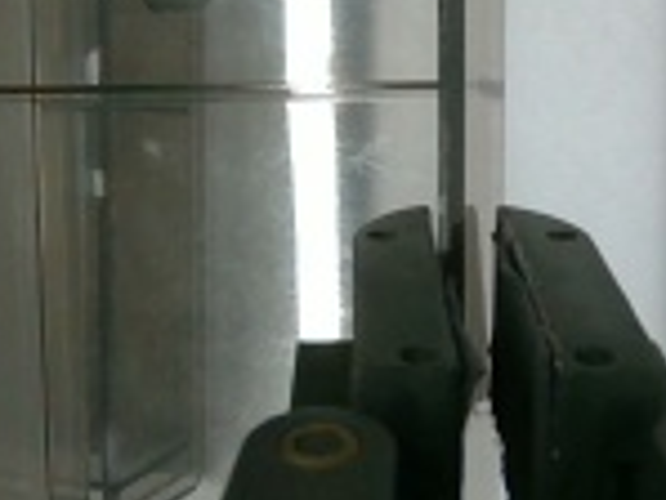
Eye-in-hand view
In terms of depth, which comes first from the camera: the surface at (172, 453) or the surface at (467, 162)? Answer: the surface at (467, 162)
Determine whether the surface at (60, 292) is positioned at a distance of less than 0.4 m from the camera. Answer yes or no. Answer: yes
Given 0.09 m, is the surface at (632, 287) nearer the camera than that? Answer yes or no. Answer: no
If I'm looking through this camera, how far away is the surface at (279, 167) in metres? Round it. Answer: approximately 0.20 m
please estimate depth for the surface at (203, 234)
Report lengths in metres. Round it. Answer: approximately 0.20 m
Give me the depth of the surface at (91, 261). Report lengths in metres. Round it. Answer: approximately 0.20 m
For the log: distance between the surface at (467, 162) and the surface at (632, 287) in metres? Round it. Answer: approximately 0.09 m
